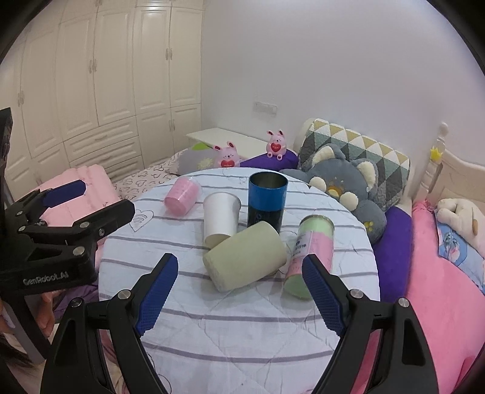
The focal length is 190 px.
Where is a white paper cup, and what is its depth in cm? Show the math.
Position in the image: (220, 218)
Opposite edges: (203, 220), (238, 219)
Apparent span = √((238 − 203)² + (220 − 219)²) = 35 px
Real span ≈ 5.9 cm
Distance from the camera = focal length × real span ÷ apparent span = 190 × 5.9 ÷ 35 = 32.0 cm
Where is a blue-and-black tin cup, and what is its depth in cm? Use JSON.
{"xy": [267, 201], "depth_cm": 29.0}
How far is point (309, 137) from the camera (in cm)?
100.2
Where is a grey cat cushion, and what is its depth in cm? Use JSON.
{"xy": [346, 181], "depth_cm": 78.2}
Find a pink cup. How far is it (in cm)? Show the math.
Position in the image: (182, 196)
Opposite edges: (170, 214), (193, 179)
Apparent span = √((193 − 170)² + (214 − 179)²) = 42 px
Real span ≈ 8.7 cm
Distance from the camera = focal length × real span ÷ apparent span = 190 × 8.7 ÷ 42 = 39.4 cm
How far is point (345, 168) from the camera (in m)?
0.789
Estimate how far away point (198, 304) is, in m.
0.232
